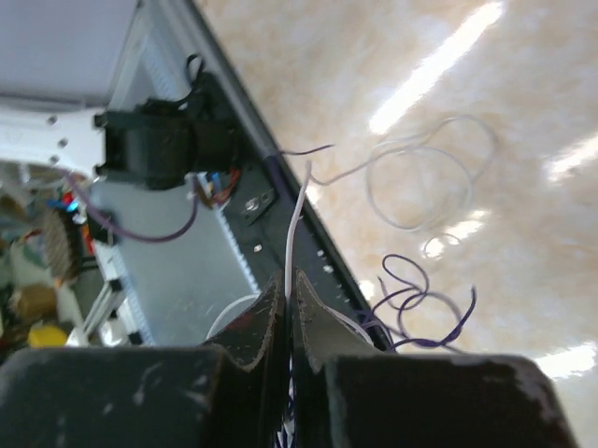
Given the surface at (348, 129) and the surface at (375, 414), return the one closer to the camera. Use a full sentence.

Comparing how far the surface at (348, 129) and the surface at (375, 414) are from the camera, the nearer is the surface at (375, 414).

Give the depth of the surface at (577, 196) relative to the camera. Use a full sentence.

The surface at (577, 196) has a depth from the camera of 23.1 centimetres.

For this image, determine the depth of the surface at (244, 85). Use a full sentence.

The distance between the lens and the surface at (244, 85) is 42.8 centimetres.

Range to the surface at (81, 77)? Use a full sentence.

The surface at (81, 77) lies at roughly 62.0 centimetres from the camera.

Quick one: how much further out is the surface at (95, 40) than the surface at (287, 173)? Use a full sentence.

The additional distance from the camera to the surface at (95, 40), beyond the surface at (287, 173), is 17.6 centimetres.

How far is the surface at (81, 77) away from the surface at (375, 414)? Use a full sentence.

The Euclidean distance from the surface at (81, 77) to the surface at (375, 414) measures 75.2 centimetres.

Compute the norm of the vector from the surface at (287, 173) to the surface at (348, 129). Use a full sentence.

The 3D distance between the surface at (287, 173) and the surface at (348, 129) comes to 9.2 centimetres.

